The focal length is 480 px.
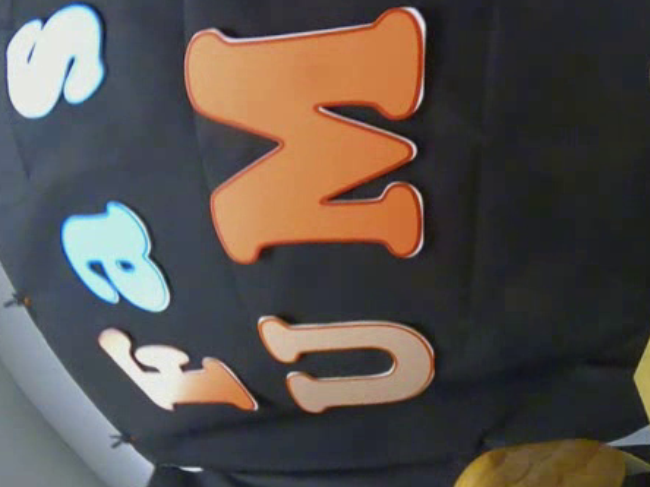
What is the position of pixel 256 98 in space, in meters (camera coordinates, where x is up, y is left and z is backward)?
(0.212, 0.100, -0.588)

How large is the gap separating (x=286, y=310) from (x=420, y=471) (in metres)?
0.518

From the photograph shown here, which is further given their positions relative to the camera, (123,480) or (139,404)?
(123,480)

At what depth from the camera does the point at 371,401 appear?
77.8cm

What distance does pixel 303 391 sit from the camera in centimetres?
78.4

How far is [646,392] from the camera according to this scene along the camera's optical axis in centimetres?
64.3

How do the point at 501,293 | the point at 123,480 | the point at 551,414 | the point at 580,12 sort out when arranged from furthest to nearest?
the point at 123,480 > the point at 551,414 > the point at 501,293 > the point at 580,12

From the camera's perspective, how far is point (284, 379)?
2.563 feet

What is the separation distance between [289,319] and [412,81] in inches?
17.09

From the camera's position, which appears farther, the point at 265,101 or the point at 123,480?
the point at 123,480

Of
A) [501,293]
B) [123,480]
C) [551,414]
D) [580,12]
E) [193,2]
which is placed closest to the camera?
[580,12]

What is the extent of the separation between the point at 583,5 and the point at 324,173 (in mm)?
404

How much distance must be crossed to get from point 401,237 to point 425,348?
0.221m

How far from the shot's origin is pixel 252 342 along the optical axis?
2.485 ft

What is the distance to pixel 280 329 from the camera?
0.736 m

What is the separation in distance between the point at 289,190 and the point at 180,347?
0.372m

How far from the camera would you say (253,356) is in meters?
0.768

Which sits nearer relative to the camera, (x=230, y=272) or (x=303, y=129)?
(x=303, y=129)

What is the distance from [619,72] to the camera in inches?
18.02

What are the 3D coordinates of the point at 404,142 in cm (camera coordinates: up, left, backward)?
(14.6, -9.4, -57.9)

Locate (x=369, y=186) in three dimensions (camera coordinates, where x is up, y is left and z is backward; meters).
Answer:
(0.086, -0.057, -0.621)

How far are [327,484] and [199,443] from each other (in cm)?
30.0

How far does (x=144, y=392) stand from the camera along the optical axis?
850 mm
